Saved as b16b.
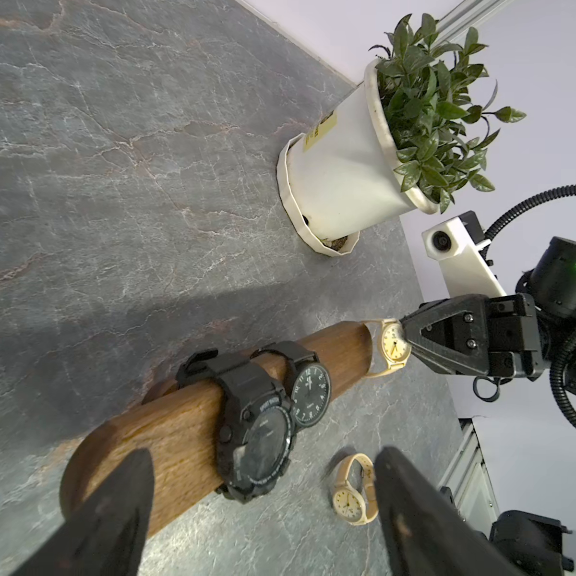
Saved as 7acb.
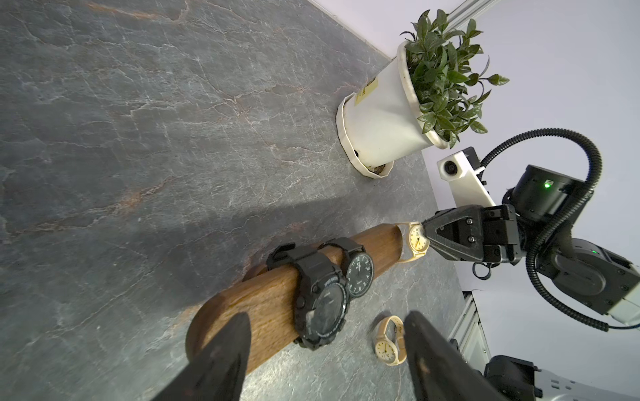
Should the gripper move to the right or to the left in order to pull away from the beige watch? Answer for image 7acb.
left
